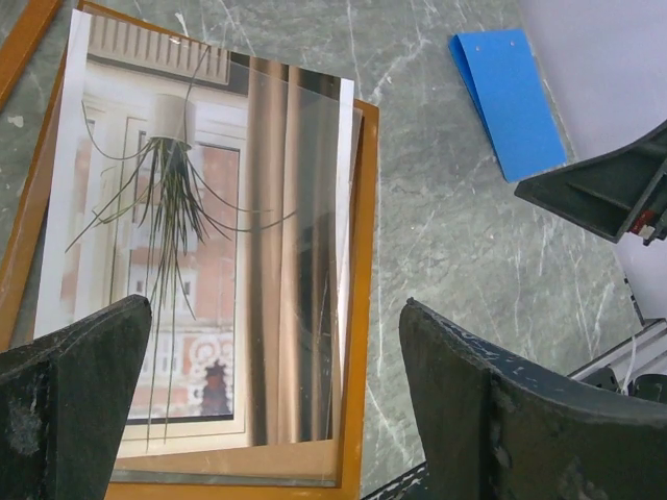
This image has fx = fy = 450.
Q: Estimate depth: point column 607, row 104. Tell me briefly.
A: Estimated at 77.9 cm.
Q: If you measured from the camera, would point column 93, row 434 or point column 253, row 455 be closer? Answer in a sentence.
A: Point column 93, row 434 is closest.
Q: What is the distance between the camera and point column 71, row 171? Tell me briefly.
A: Roughly 37.6 cm from the viewpoint.
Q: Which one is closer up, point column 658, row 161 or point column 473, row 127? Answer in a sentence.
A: Point column 658, row 161 is the nearer one.
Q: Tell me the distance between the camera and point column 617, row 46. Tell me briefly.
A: Maybe 75.0 cm.
